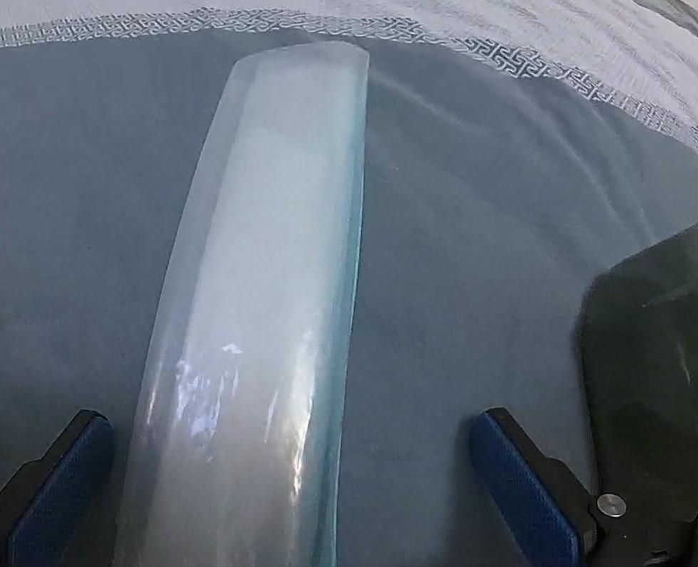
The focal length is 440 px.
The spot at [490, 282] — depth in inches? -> Around 6.4 in.
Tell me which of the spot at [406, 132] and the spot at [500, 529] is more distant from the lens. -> The spot at [406, 132] is the farther one.
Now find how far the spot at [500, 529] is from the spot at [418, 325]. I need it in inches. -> That's roughly 3.0 in.
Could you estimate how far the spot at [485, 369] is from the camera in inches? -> Roughly 5.7 in.
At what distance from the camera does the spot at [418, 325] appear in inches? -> 5.9 in, roughly.
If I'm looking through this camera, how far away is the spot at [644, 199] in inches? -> I'd estimate 8.0 in.
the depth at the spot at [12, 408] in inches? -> 4.4 in from the camera.
